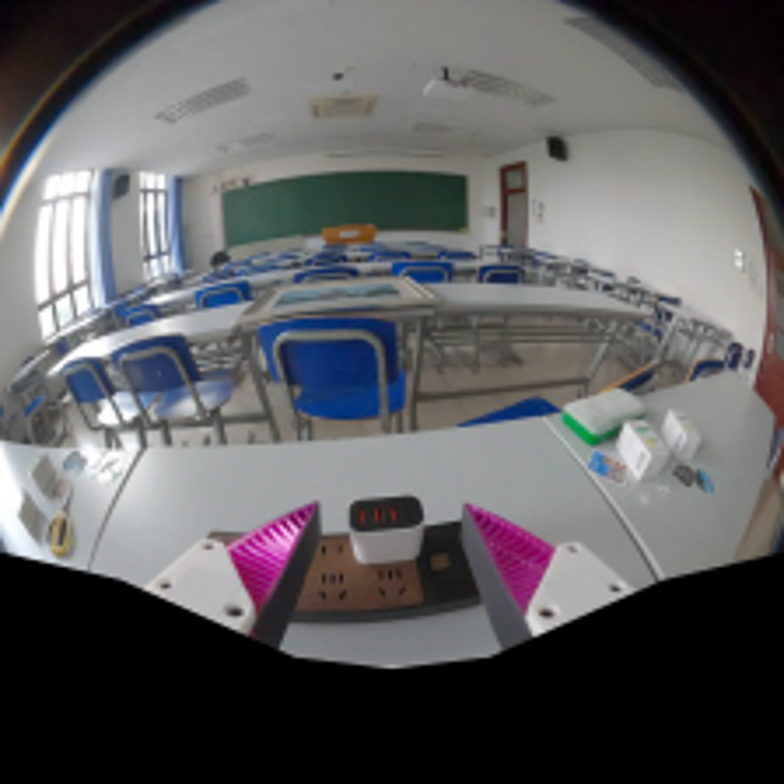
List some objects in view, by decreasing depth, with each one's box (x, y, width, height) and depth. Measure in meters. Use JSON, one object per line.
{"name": "green chalkboard", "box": [224, 172, 245, 76], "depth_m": 5.814}
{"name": "blue curtain", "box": [168, 178, 21, 95], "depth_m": 5.066}
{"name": "blue chair", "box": [476, 262, 49, 22], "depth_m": 1.745}
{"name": "blue chair", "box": [392, 259, 63, 25], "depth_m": 1.720}
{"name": "blue chair", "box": [196, 280, 56, 28], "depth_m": 1.620}
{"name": "blue chair", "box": [126, 304, 35, 22], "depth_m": 1.396}
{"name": "blue chair", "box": [112, 336, 122, 108], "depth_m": 1.134}
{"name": "blue chair", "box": [458, 396, 102, 31], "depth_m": 1.041}
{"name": "blue chair", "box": [256, 318, 150, 120], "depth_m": 0.821}
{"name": "blue chair", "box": [602, 360, 60, 32], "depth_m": 0.491}
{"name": "white small box", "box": [616, 420, 52, 60], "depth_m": 0.284}

